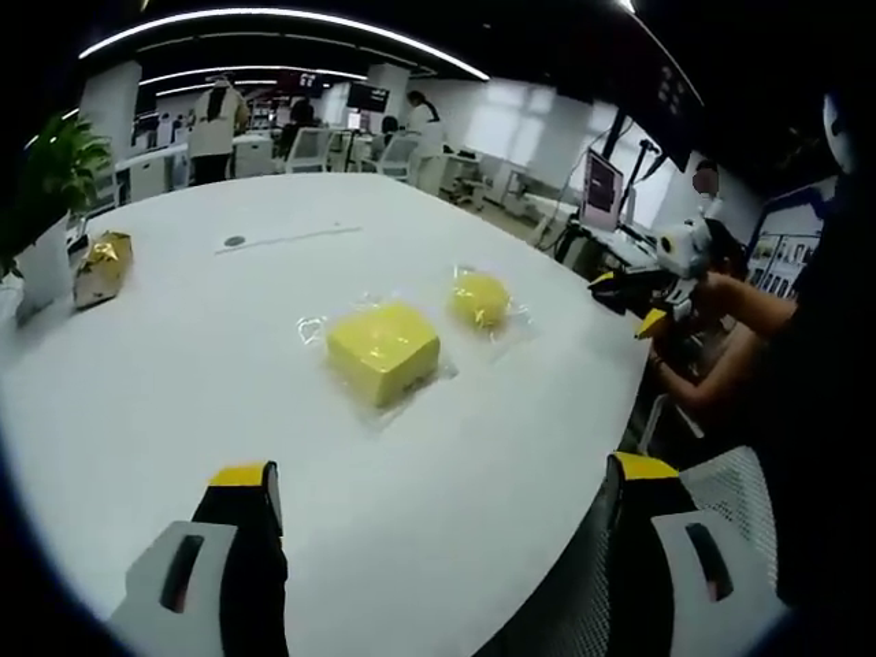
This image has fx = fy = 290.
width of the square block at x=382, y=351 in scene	10.3 cm.
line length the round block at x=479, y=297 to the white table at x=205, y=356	32.6 cm.
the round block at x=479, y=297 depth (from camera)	36.5 cm.
